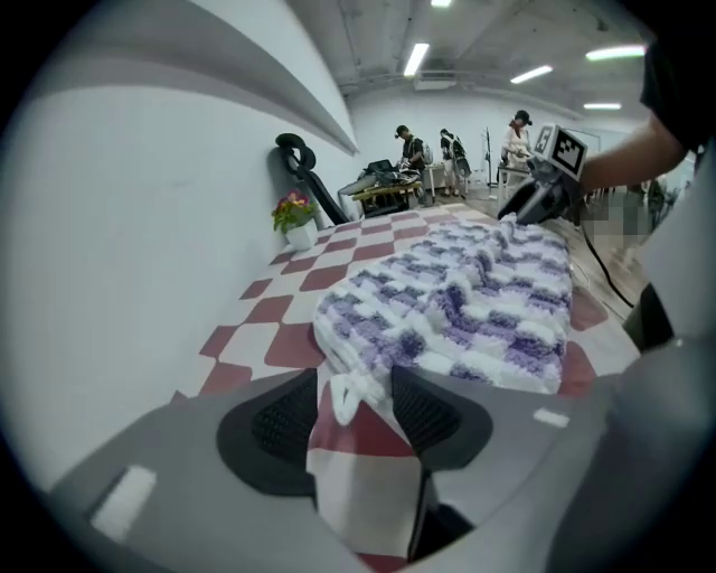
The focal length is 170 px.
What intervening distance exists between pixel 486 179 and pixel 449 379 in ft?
17.62

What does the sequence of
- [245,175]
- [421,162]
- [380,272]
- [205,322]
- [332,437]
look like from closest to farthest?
[332,437] → [380,272] → [205,322] → [245,175] → [421,162]

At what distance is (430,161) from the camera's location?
2.59 m

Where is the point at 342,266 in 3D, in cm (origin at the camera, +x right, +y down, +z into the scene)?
(-2.7, -3.5, 31.7)

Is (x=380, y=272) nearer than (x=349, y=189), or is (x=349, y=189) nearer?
(x=380, y=272)

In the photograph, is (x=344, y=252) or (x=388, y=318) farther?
(x=344, y=252)

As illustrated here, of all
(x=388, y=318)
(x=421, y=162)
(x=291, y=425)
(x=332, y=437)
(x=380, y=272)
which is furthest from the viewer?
(x=421, y=162)

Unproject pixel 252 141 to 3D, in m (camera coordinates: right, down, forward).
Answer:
(-0.384, -0.528, 0.444)

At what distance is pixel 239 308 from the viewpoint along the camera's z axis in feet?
0.96

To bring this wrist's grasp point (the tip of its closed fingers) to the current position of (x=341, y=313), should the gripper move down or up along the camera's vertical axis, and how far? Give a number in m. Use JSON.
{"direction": "up", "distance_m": 0.022}

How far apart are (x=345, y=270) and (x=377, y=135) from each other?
179.89 inches

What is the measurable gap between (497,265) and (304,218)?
41.9cm

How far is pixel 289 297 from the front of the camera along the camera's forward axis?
0.917 feet

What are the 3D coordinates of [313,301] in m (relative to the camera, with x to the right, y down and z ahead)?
(-0.066, 0.025, 0.252)

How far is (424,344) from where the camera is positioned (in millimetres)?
132

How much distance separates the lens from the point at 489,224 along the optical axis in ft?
1.05

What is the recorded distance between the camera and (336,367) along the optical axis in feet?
0.50

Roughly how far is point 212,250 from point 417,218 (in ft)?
1.75

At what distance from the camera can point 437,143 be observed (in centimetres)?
303.2

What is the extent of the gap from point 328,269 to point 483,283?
0.26m

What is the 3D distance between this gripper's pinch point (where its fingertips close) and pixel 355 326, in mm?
53

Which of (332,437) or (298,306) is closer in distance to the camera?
(332,437)

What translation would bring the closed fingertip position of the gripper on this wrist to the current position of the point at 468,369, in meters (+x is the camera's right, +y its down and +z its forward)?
(0.081, 0.015, 0.003)

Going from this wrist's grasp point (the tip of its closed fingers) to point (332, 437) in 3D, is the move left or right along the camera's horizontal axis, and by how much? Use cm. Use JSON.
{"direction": "left", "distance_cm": 2.7}

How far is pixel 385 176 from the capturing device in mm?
1301

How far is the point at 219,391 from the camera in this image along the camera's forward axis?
0.15 metres
